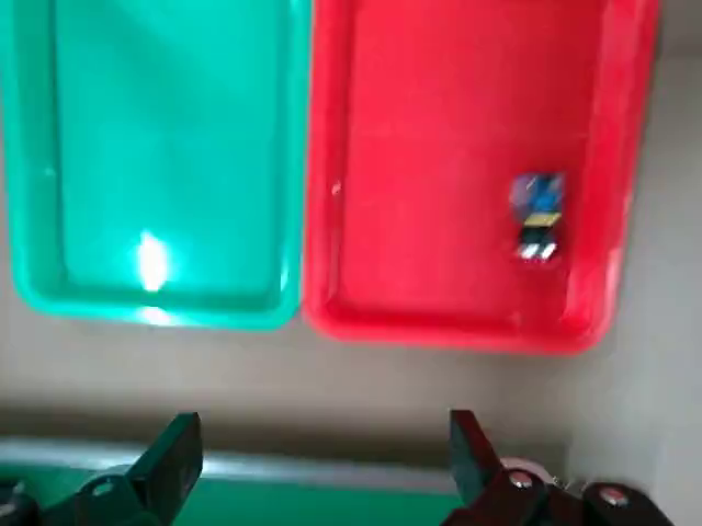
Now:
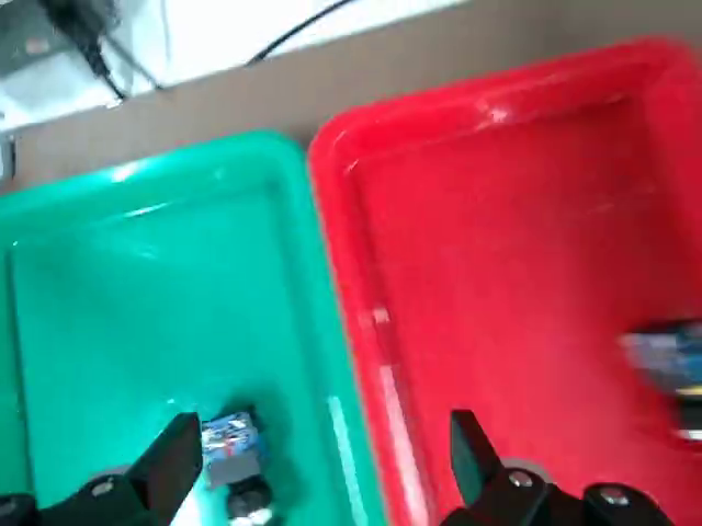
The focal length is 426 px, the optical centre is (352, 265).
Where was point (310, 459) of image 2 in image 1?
[262, 203]
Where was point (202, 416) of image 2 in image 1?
[190, 152]
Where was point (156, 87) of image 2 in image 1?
out of view
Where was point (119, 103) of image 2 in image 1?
out of view
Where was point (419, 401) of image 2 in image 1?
[349, 184]
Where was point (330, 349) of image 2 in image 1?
[294, 122]
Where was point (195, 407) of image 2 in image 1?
[187, 144]
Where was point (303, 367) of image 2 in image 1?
[272, 136]
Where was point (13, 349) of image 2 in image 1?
[51, 59]
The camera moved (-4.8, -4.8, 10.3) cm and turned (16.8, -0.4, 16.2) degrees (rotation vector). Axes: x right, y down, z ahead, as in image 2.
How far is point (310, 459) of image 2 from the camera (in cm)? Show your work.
Same point in image 1: (262, 203)
Lens distortion: small
Corrected for the turn = (262, 203) rotated by (-16.8, 0.4, -16.2) degrees = (268, 355)
Shift in y = 355 − 459 = -104 px
Pixels from centre = 355 − 265 = 90 px
Depth = (focal length × move down − pixels from centre × move ahead) ÷ shift = (426 × (-4.8) − 90 × 10.3) ÷ (-104) = (-2044.8 − 927) ÷ (-104) = -2971.8 ÷ (-104) = 28.6 cm
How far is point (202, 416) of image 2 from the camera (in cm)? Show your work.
Same point in image 1: (190, 152)
Lens distortion: small
Corrected for the turn = (190, 152) rotated by (-16.8, 0.4, -16.2) degrees = (189, 326)
Shift in y = 326 − 416 = -90 px
Pixels from centre = 326 − 265 = 61 px
Depth = (focal length × move down − pixels from centre × move ahead) ÷ shift = (426 × (-4.8) − 61 × 10.3) ÷ (-90) = (-2044.8 − 628.3) ÷ (-90) = -2673.1 ÷ (-90) = 29.7 cm
